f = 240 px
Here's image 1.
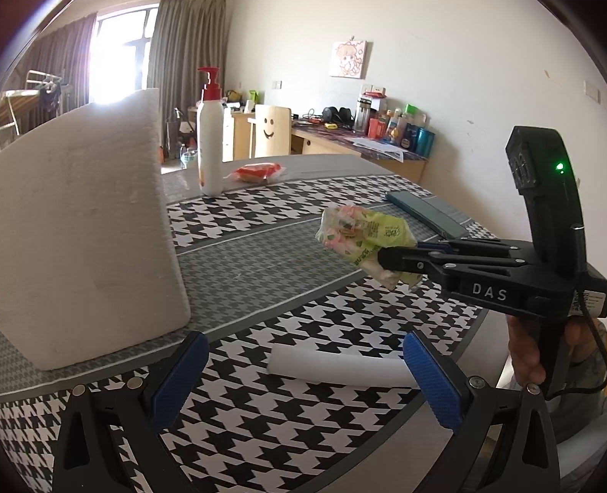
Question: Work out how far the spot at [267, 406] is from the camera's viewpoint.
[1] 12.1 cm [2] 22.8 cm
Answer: 1

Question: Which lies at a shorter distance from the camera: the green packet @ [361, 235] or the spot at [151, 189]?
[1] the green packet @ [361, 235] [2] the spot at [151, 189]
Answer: 2

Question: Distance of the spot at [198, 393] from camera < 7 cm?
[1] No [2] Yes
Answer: 1

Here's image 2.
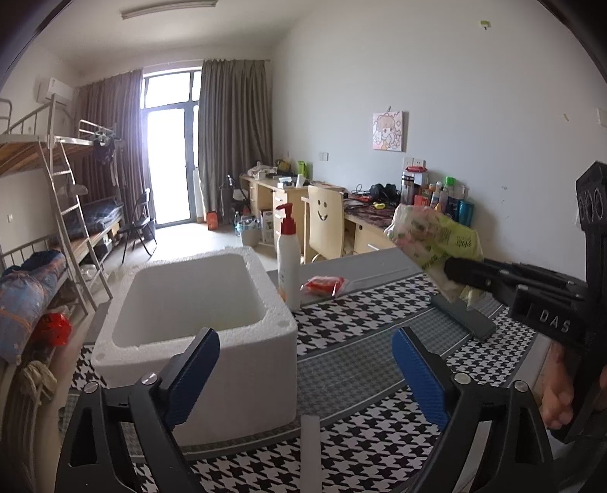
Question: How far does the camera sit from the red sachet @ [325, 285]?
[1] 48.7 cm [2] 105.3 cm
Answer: 1

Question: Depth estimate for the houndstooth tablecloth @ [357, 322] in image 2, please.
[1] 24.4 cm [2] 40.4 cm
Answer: 2

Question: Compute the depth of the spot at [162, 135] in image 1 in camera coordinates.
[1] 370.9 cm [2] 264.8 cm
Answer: 2

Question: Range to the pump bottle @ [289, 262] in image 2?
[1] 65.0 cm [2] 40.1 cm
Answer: 2

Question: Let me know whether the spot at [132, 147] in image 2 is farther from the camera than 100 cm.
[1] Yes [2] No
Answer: 1

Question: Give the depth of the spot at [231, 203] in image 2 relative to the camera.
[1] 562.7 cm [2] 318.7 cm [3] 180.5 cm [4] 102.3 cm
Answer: 2

